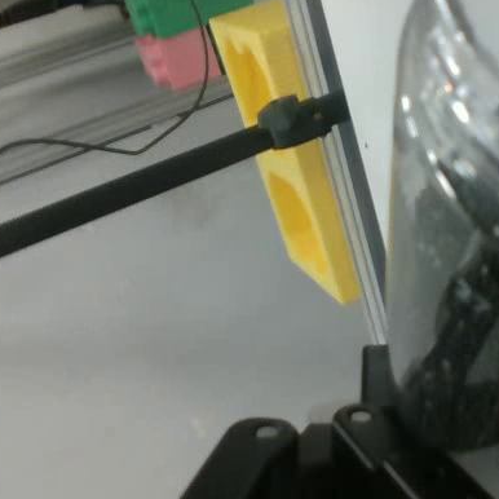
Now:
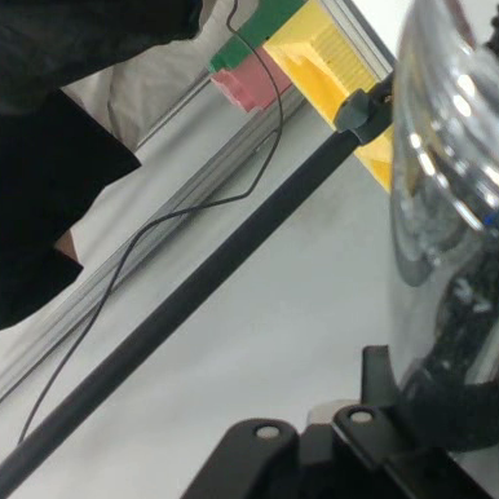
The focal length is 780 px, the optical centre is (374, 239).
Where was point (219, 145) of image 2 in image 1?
[117, 105]
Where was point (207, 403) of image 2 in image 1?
[0, 354]
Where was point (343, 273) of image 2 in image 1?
[196, 274]
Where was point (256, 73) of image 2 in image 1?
[187, 50]
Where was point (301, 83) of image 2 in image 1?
[233, 72]
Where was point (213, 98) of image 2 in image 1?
[127, 61]
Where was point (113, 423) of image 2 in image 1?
out of view
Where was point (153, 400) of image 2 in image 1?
out of view
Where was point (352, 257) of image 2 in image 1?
[211, 262]
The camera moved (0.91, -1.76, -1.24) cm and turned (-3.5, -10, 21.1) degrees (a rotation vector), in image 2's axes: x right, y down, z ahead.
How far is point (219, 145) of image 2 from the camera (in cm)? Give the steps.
Match in image 1: (117, 105)
Lens distortion: small
With the camera's turn undone = (117, 105) rotated by (3.5, 10, -21.1) degrees = (219, 138)
Shift in y = 138 - 145 = -7 px, too small to triangulate
Depth by eye ≈ 209.1 cm
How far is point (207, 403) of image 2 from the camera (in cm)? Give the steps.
Match in image 1: (0, 354)
Lens distortion: too large to triangulate
Depth by eye ≈ 124.5 cm
